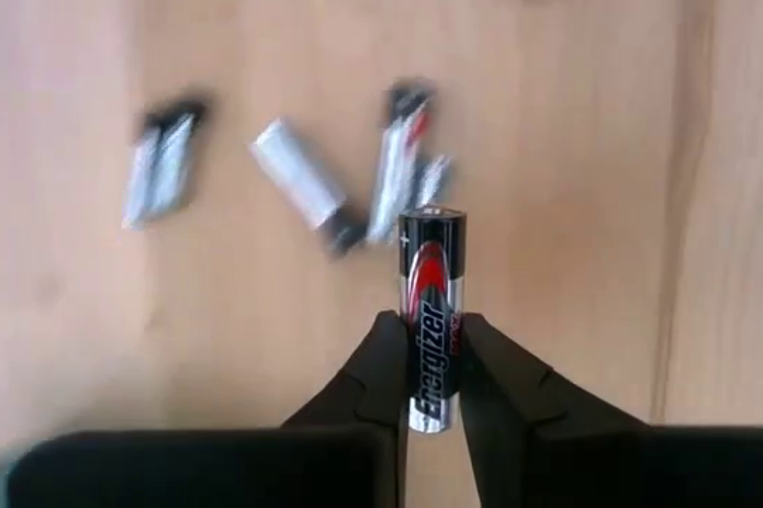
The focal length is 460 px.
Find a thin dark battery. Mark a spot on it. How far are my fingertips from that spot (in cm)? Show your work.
Where the fingertips would meet: pixel (439, 338), depth ~ 11.0 cm
Thin dark battery: pixel (431, 225), depth ~ 8.8 cm
Forward = object depth - fingertip depth = 8.8 - 11.0 = -2.2 cm
Right of the fingertips ~ -0.3 cm
Down from the fingertips ~ -2.5 cm
Total distance = sqrt(forward**2 + right**2 + down**2) = sqrt((-2.2)**2 + (-0.3)**2 + (-2.5)**2) = 3.3 cm
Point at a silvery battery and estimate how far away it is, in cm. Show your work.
Pixel: (290, 167)
Opposite edges: (264, 132), (354, 244)
Apparent span = sqrt((354 - 264)**2 + (244 - 132)**2) = 144 px
Actual span ~ 5.2 cm
Depth = focal length * actual span / apparent span = 460 * 5.2 / 144 = 16.6 cm
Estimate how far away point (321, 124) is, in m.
0.16
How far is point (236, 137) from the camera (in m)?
0.17
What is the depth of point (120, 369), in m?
0.20
